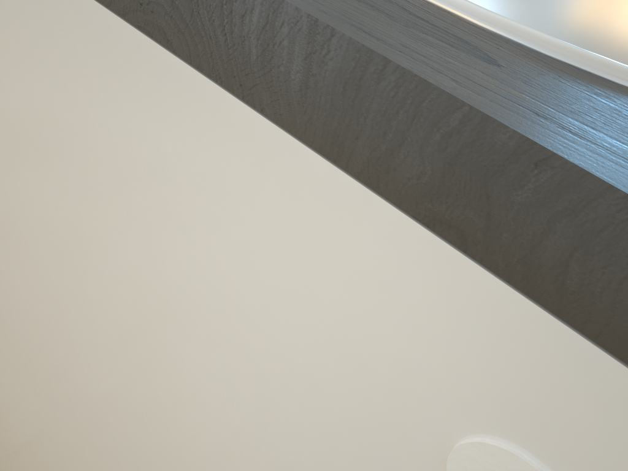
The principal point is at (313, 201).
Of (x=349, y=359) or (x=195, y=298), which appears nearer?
(x=349, y=359)

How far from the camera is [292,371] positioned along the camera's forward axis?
23 centimetres

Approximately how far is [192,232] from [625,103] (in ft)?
0.58

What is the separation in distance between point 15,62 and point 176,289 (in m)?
0.15

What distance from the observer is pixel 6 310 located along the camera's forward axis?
1.52ft

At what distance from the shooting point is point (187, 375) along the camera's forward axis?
0.30 m

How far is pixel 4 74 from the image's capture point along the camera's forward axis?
0.30 m

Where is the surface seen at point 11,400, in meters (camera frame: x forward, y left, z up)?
(0.57, 0.31, -0.21)

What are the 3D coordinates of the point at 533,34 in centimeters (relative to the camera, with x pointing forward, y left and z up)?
(20, -8, 6)

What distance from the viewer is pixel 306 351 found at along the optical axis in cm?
22

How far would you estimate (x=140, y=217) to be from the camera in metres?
0.27

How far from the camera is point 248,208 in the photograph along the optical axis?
213 millimetres

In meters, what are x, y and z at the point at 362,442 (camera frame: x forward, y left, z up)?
(0.22, -0.02, -0.10)

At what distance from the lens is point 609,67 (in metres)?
0.19

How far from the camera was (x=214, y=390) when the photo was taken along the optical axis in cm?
28

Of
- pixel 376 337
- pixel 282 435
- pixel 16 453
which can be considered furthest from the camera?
pixel 16 453

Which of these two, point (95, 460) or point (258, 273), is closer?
point (258, 273)

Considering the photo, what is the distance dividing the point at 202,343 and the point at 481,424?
147mm

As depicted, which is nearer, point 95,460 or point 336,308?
point 336,308

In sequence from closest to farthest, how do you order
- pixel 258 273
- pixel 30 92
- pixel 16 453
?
pixel 258 273 → pixel 30 92 → pixel 16 453

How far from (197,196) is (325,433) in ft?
0.38

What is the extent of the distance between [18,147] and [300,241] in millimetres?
221

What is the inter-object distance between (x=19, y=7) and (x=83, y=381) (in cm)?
27
